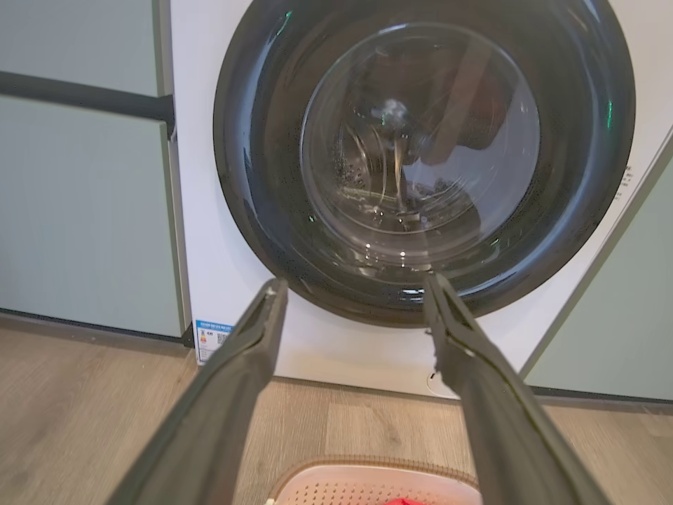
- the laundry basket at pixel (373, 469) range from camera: 44 centimeters
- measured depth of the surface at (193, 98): 40 centimeters
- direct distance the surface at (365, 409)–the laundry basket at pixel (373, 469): 22 centimeters
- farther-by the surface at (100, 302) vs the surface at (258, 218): 15 centimeters
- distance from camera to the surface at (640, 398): 70 centimeters
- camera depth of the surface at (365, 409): 67 centimeters
